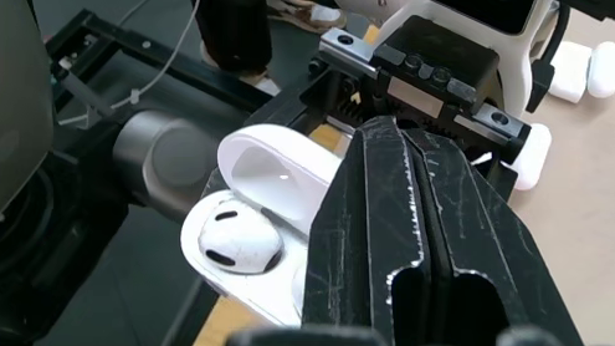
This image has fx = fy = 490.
Let's figure out how wide the earbud seen at column 240, row 240 is. roughly 2 cm
distance from camera to the earbud seen at column 240, row 240? roughly 11 cm
